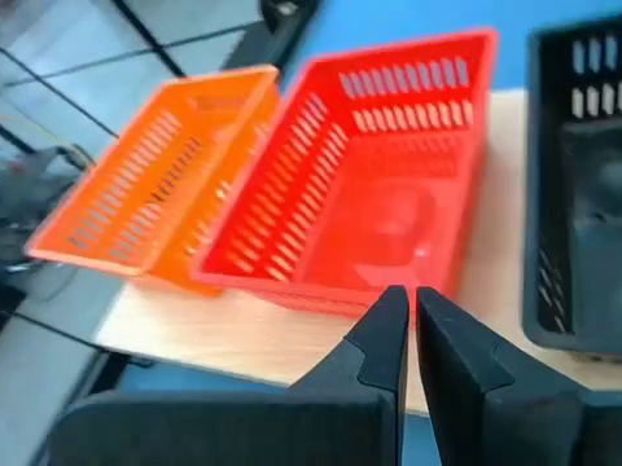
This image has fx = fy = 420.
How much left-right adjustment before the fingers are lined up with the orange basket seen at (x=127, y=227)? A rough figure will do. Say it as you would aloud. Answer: left: seven inches
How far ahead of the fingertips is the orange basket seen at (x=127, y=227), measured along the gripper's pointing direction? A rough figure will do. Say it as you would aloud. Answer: seven inches
